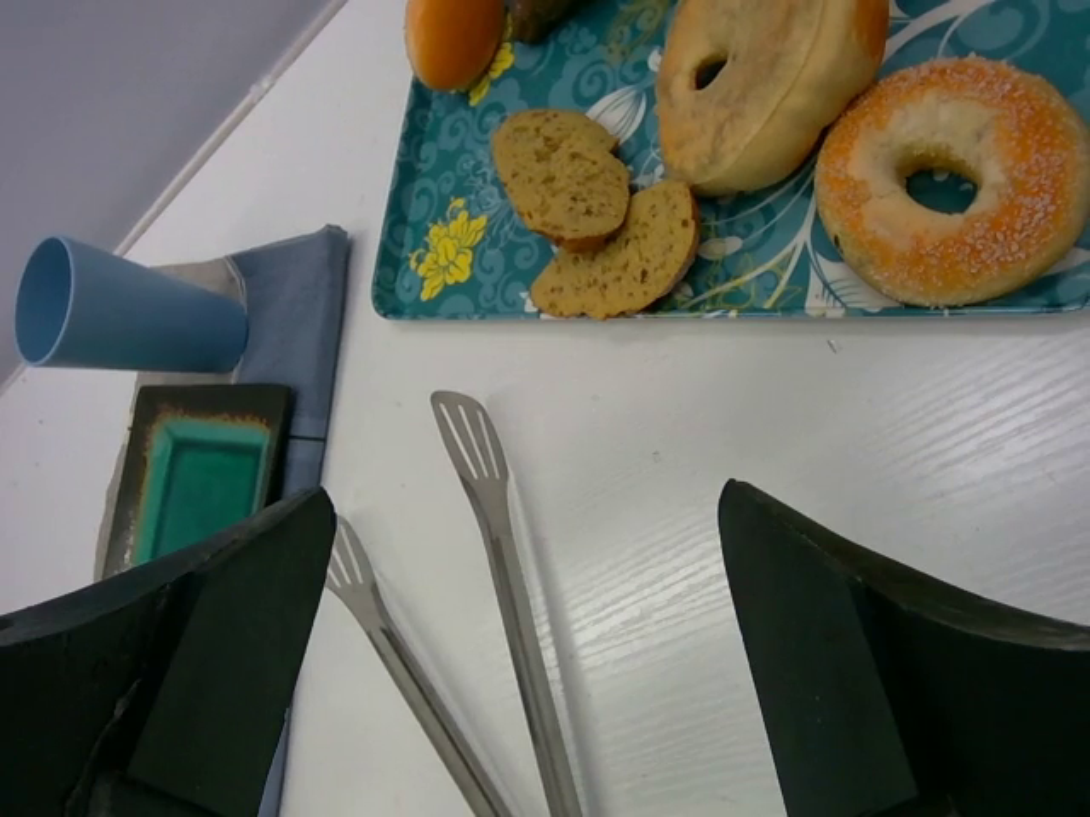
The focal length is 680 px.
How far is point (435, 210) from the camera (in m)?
0.422
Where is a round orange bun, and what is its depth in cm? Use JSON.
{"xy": [452, 34], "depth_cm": 39.0}
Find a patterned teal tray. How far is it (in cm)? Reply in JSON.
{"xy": [460, 256], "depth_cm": 40.3}
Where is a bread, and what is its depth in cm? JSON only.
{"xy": [619, 279], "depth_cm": 30.9}
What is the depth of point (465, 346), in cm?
39.2
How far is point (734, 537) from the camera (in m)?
0.138
